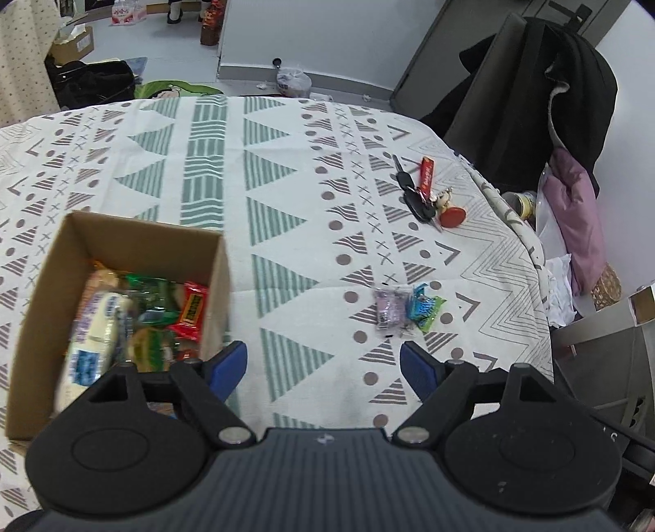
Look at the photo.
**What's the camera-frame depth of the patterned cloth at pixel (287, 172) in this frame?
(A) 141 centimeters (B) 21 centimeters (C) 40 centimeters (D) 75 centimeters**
(C)

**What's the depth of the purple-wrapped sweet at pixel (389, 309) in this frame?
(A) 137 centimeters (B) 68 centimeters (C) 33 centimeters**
(C)

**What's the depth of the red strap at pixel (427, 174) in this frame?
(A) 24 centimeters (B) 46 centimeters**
(B)

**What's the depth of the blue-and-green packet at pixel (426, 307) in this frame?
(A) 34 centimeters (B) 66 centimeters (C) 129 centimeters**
(A)

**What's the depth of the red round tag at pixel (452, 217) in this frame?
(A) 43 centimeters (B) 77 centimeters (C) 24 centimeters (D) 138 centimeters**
(A)

